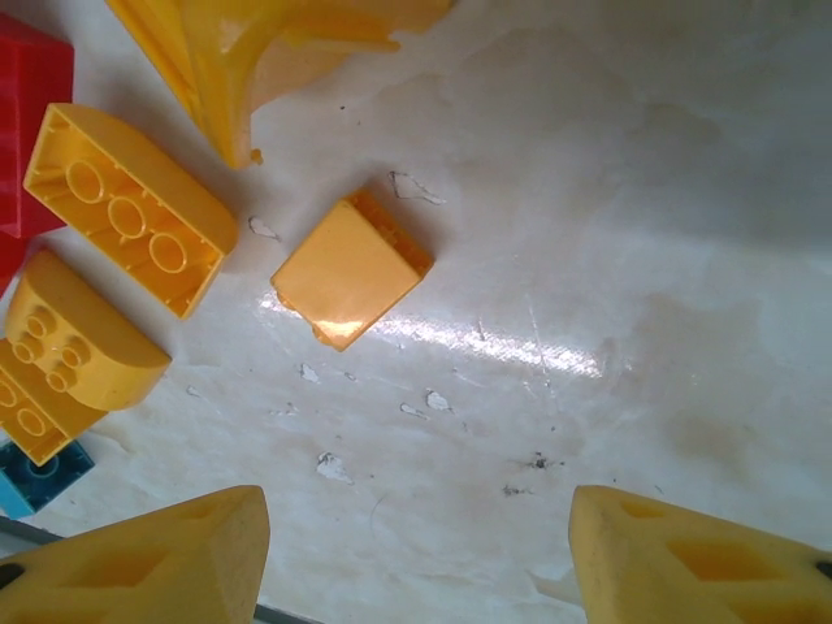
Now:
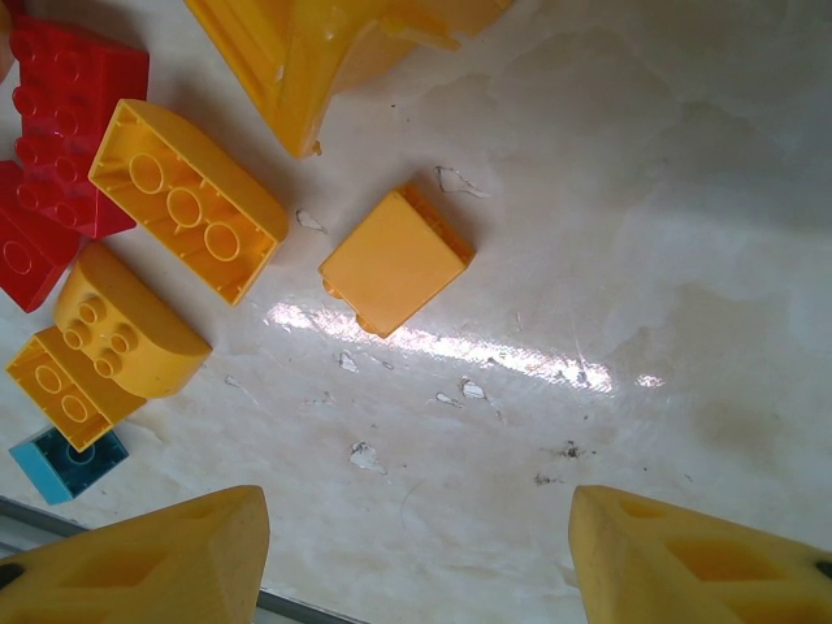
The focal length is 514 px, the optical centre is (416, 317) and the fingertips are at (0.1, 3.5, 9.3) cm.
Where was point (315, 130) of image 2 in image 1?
[245, 142]
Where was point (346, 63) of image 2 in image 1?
[261, 74]
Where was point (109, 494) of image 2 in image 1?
[78, 504]
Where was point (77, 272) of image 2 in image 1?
[24, 283]
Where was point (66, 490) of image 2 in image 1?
[27, 505]
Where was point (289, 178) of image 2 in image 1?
[238, 184]
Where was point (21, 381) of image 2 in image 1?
out of view
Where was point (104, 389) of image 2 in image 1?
[59, 403]
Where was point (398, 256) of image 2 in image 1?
[350, 268]
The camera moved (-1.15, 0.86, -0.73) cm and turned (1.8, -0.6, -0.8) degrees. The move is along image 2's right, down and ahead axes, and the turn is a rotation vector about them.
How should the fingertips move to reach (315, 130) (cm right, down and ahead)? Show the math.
In image 1: (245, 142)
Lens distortion: small
Without the rotation = (245, 142) rotated by (-1.8, 0.6, 0.8) degrees = (255, 158)
Disparity in x = 255 − 315 = -60 px
Pixels from centre = 255 − 416 = -161 px
Depth = (focal length × move right − pixels from centre × move ahead) ÷ disparity = (514 × (-1.15) − (-161) × (-0.73)) ÷ (-60) = (-591.1 − 117.53) ÷ (-60) = -708.63 ÷ (-60) = 11.8 cm
Right of the camera = (x − centre x) × depth ÷ focal length = (315 − 416) × 11.8 ÷ 514 = -2.3 cm
Down from the camera = (y − centre y) × depth ÷ focal length = (130 − 317) × 11.8 ÷ 514 = -4.3 cm
Offset = (right, down, depth) − fingertips = (-2.3, -4.3, 11.8) − (0.1, 3.5, 9.3) = (-2.4, -7.8, 2.5) cm
Between the fingers? no
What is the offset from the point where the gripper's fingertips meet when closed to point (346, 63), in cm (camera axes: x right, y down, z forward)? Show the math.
In image 1: (261, 74)
Lens distortion: small
Without the rotation = (261, 74) rotated by (-1.8, 0.6, 0.8) degrees = (272, 92)
Disparity in x = 272 − 346 = -74 px
Pixels from centre = 272 − 416 = -144 px
Depth = (focal length × move right − pixels from centre × move ahead) ÷ disparity = (514 × (-1.15) − (-144) × (-0.73)) ÷ (-74) = (-591.1 − 105.12) ÷ (-74) = -696.22 ÷ (-74) = 9.4 cm
Right of the camera = (x − centre x) × depth ÷ focal length = (346 − 416) × 9.4 ÷ 514 = -1.3 cm
Down from the camera = (y − centre y) × depth ÷ focal length = (63 − 317) × 9.4 ÷ 514 = -4.6 cm
Offset = (right, down, depth) − fingertips = (-1.3, -4.6, 9.4) − (0.1, 3.5, 9.3) = (-1.4, -8.1, 0.1) cm
Between the fingers? no
